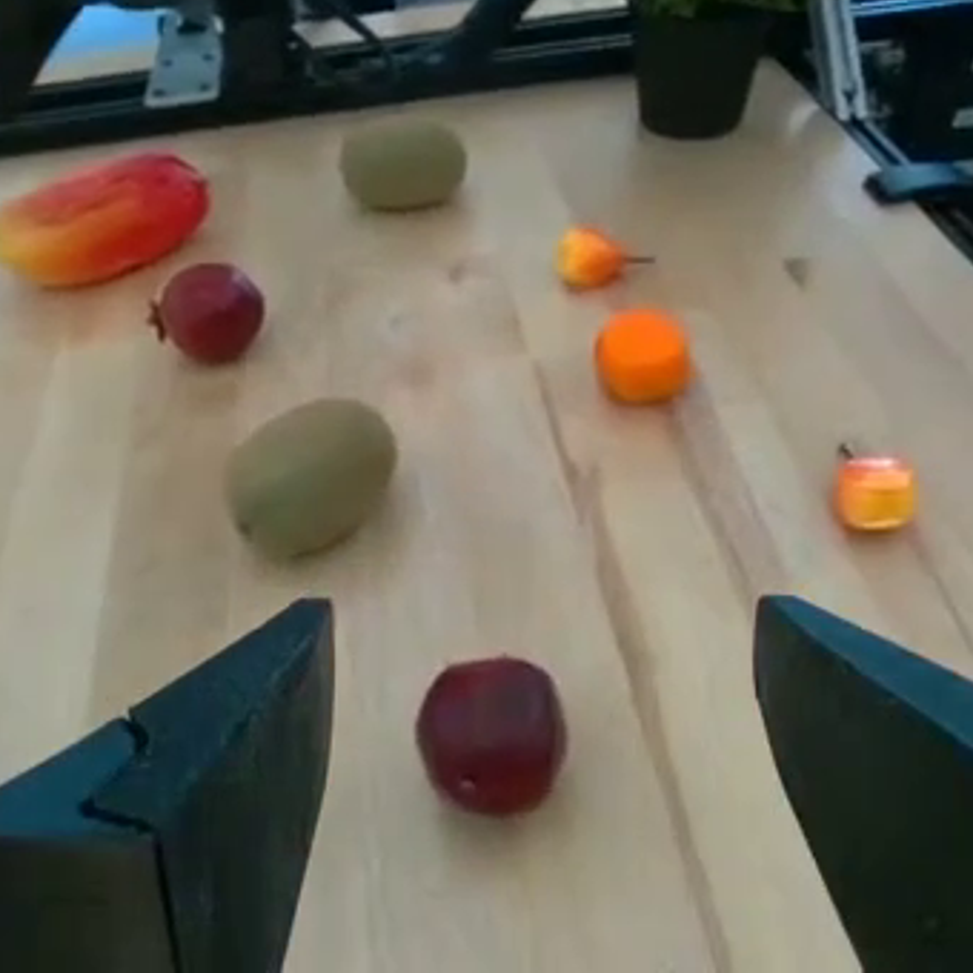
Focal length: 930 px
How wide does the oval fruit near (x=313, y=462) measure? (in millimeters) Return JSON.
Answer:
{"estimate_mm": 68}
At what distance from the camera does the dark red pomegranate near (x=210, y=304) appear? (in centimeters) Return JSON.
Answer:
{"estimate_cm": 43.4}
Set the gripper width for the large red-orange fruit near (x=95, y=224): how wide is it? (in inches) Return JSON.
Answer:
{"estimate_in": 2.3}
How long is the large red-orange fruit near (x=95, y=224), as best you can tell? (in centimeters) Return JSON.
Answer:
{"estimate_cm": 11.6}
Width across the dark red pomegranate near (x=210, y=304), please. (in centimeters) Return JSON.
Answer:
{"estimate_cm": 4.6}
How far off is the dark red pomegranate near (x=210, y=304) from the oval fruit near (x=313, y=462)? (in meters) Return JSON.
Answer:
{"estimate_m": 0.133}
